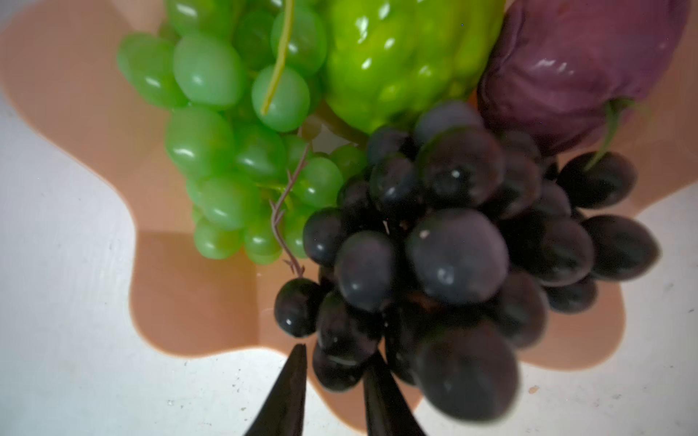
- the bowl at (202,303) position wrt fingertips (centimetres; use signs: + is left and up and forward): [6, 0, 2]
